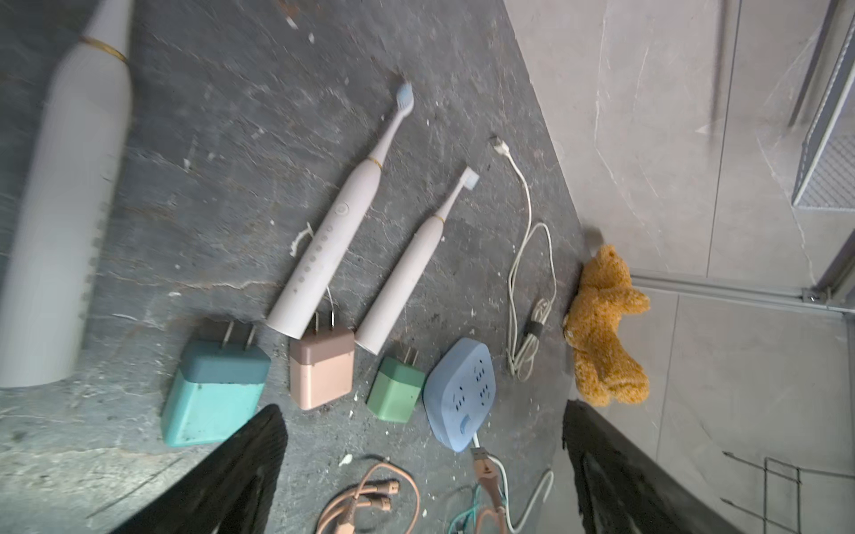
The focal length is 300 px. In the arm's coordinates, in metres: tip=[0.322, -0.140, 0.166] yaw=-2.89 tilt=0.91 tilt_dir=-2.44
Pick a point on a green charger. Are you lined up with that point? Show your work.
Green charger: at (396, 390)
Going straight down, the gripper lands at: (247, 318)
Offset right in the image ≈ 0.103 m
Offset up in the image ≈ -0.081 m
Image right, in the arm's axes = (cos(yaw), sin(yaw)) = (cos(-2.89), sin(-2.89)) = (-0.969, -0.249)
Image up, in the arm's axes = (-sin(yaw), cos(yaw)) = (0.249, -0.969)
Move = offset right × image right + offset up × image up = 0.103 × (-0.969, -0.249) + (-0.081) × (0.249, -0.969) = (-0.120, 0.053) m
New position = tip + move = (0.322, -0.140) + (-0.120, 0.053) = (0.202, -0.087) m
Length of the move = √((-0.120)² + 0.053²) = 0.131 m
Lined up (within 0.02 m)? 0.131 ≥ 0.02, so no
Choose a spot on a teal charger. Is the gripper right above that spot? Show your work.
Teal charger: at (217, 386)
Going straight down, the gripper lands at: (247, 318)
Offset right in the image ≈ -0.025 m
Offset up in the image ≈ -0.026 m
Image right, in the arm's axes = (cos(yaw), sin(yaw)) = (cos(-2.89), sin(-2.89)) = (-0.969, -0.249)
Image up, in the arm's axes = (-sin(yaw), cos(yaw)) = (0.249, -0.969)
Move = offset right × image right + offset up × image up = -0.025 × (-0.969, -0.249) + (-0.026) × (0.249, -0.969) = (0.018, 0.031) m
New position = tip + move = (0.322, -0.140) + (0.018, 0.031) = (0.340, -0.109) m
Length of the move = √(0.018² + 0.031²) = 0.036 m
Lined up (within 0.02 m)? 0.036 ≥ 0.02, so no
